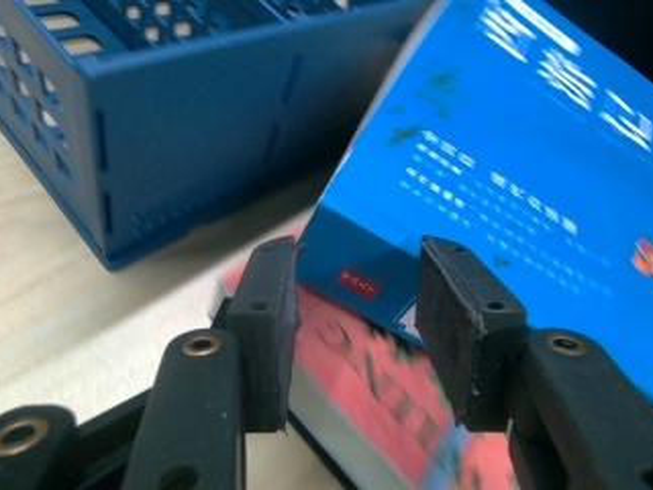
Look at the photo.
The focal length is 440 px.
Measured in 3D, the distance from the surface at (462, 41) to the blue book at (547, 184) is 7 centimeters.
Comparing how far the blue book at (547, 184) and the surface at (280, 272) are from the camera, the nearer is the surface at (280, 272).
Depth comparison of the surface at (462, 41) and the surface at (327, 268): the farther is the surface at (462, 41).
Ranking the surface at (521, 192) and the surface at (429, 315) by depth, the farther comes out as the surface at (521, 192).
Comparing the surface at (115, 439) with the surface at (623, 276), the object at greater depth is the surface at (623, 276).
